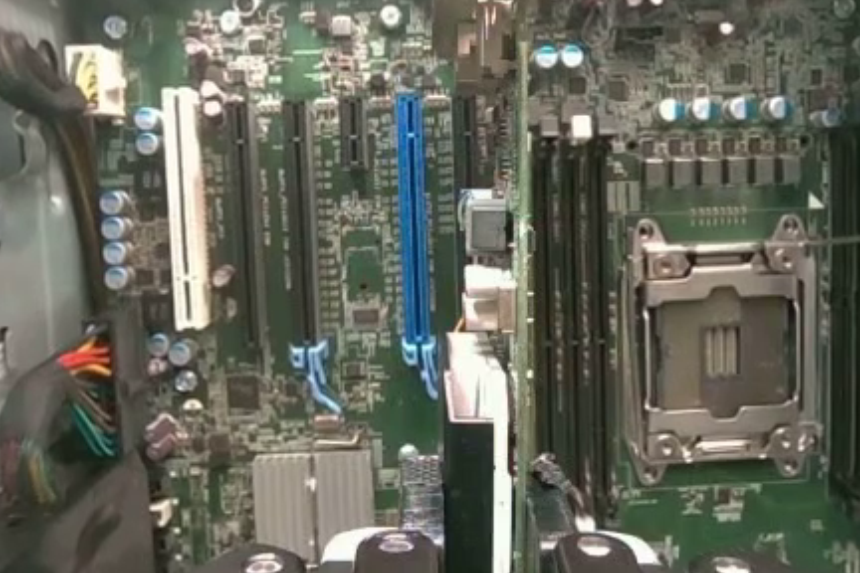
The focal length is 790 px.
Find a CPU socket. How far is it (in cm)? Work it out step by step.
Location: (717, 355)
Edges: (716, 245), (722, 460)
Span in pixels = sqrt((722 - 716)^2 + (460 - 245)^2) = 215 px
Real span ≈ 8.3 cm
Depth = focal length * real span / span in pixels = 790 * 8.3 / 215 = 30.5 cm
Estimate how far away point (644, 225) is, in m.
0.296
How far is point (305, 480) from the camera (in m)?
0.293
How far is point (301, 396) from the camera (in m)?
0.296
